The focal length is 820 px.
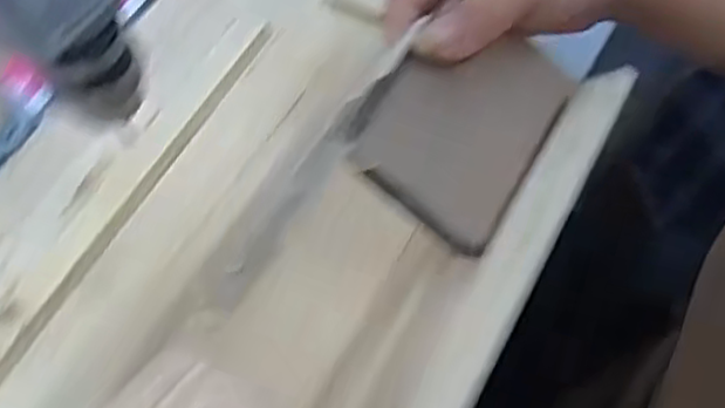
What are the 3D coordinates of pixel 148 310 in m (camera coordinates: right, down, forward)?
(-0.097, 0.048, 0.401)

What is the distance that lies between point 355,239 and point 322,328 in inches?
1.51

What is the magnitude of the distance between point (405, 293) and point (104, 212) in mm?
156

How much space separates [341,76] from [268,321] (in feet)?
0.512

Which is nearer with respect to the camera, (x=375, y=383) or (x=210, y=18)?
(x=375, y=383)

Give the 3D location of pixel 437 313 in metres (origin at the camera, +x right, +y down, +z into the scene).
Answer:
(0.032, 0.045, 0.349)

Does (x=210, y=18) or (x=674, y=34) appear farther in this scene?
(x=210, y=18)

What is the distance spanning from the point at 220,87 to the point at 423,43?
0.155m

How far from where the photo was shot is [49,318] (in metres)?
0.396

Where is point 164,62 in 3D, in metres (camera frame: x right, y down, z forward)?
(-0.103, -0.076, 0.447)

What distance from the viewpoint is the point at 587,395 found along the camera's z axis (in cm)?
43.3

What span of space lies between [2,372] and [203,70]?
6.73 inches

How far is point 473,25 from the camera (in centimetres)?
33.0

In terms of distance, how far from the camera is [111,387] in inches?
15.24

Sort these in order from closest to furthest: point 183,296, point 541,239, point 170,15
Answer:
point 541,239
point 183,296
point 170,15

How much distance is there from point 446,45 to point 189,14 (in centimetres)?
19.6

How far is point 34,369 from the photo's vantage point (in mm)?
388

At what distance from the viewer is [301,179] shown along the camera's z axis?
316 mm

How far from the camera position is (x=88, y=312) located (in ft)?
1.309

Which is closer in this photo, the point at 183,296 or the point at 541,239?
the point at 541,239

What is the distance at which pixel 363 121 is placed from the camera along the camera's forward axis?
318 mm

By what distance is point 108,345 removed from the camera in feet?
1.292

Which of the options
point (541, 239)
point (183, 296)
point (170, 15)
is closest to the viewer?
point (541, 239)
